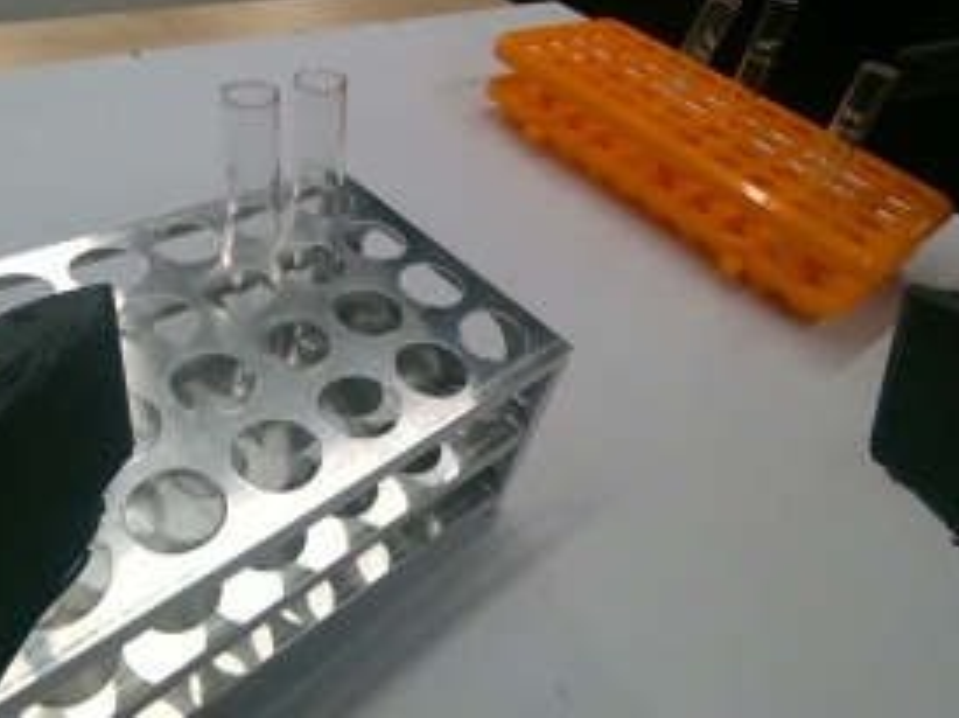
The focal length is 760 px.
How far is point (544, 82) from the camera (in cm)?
43.2
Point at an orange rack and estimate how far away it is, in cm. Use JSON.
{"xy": [694, 148], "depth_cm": 38.5}
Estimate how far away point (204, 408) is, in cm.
16.4
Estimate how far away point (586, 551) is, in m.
0.245
